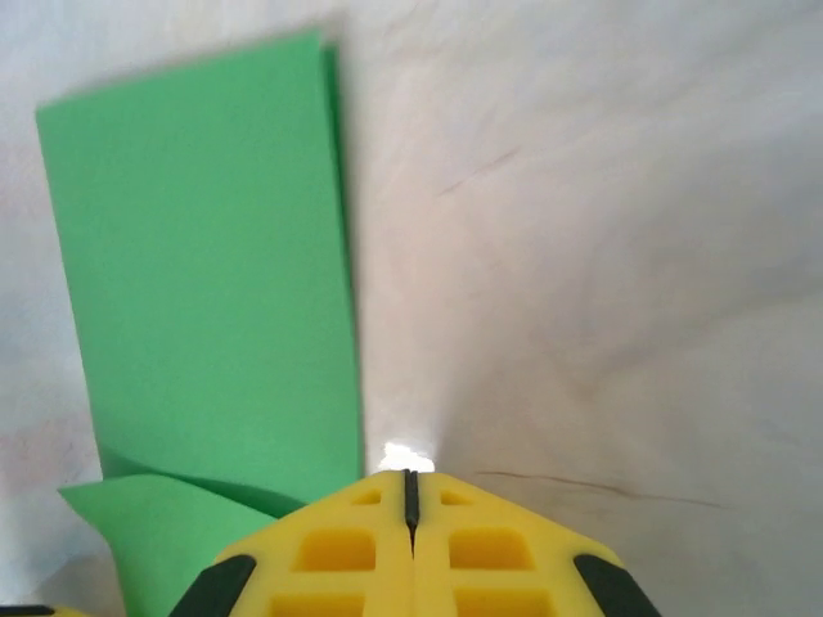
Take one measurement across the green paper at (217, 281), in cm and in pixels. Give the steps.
Physical span ≈ 11.0 cm
Edges: (178, 69), (260, 507)
Span in the image = √((260 - 178)² + (507 - 69)²) = 446 px
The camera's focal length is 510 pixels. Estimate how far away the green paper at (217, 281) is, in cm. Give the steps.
Depth = focal length · physical span / span in the image = 510 · 11.0 / 446 = 12.6 cm
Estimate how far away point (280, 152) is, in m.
0.11
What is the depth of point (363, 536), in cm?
7.0
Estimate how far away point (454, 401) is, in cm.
9.6
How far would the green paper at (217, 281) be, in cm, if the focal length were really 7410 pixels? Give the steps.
Depth = focal length · physical span / span in the image = 7410 · 11.0 / 446 = 182.8 cm
